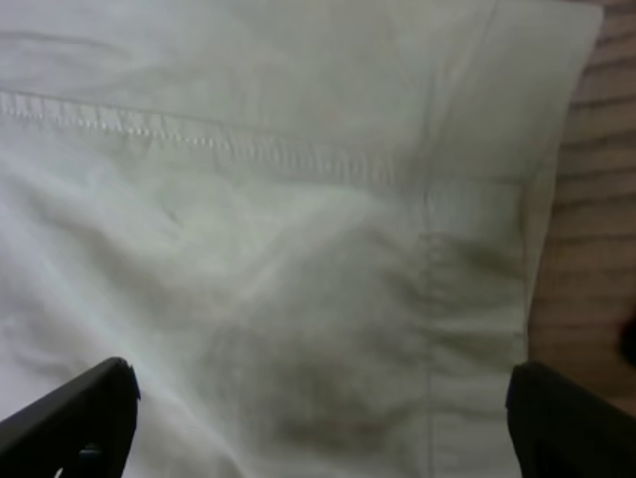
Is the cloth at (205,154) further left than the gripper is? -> Yes
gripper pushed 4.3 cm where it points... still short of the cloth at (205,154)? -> Yes
